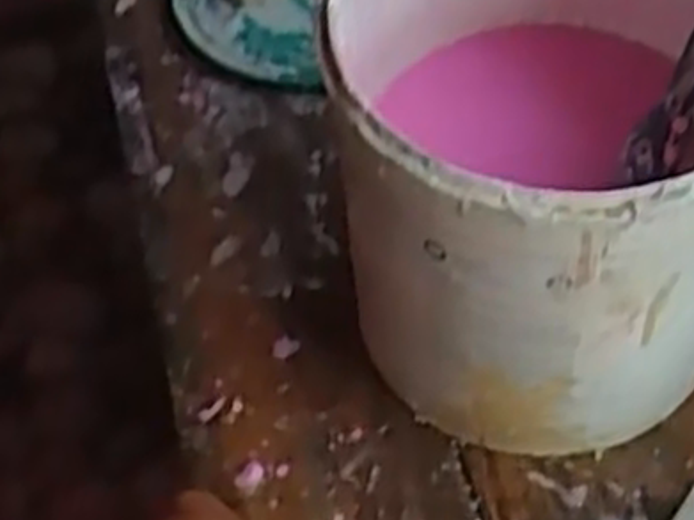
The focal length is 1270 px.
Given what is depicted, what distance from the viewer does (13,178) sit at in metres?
1.713

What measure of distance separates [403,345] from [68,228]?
112.7 cm

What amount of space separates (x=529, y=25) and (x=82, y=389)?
1.129 m

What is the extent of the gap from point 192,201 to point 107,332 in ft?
3.004

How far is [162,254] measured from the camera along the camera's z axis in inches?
25.66

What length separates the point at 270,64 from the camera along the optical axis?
2.342ft

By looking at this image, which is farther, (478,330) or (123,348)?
(123,348)

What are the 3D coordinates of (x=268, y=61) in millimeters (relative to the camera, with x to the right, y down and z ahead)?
(-43, -110, 716)

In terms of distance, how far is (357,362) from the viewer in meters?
0.594

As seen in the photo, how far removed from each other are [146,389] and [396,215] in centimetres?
116.2

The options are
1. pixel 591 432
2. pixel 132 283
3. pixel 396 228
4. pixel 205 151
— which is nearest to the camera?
pixel 396 228

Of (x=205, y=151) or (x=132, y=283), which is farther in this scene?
(x=132, y=283)

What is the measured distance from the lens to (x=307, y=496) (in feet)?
1.853

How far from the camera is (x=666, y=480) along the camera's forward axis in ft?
1.804

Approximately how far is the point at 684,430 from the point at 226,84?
0.317m

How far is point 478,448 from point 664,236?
6.77 inches

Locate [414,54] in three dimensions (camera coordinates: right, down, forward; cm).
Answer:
(3.0, -9.1, 56.8)

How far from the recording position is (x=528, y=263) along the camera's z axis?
1.460ft

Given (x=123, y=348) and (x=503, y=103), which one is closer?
(x=503, y=103)

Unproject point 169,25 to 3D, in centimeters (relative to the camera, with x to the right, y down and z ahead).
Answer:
(-10.1, -13.4, 74.7)

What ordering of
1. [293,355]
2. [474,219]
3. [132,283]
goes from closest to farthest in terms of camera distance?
1. [474,219]
2. [293,355]
3. [132,283]

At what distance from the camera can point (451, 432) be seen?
57.0cm

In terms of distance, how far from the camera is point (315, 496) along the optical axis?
56.4cm
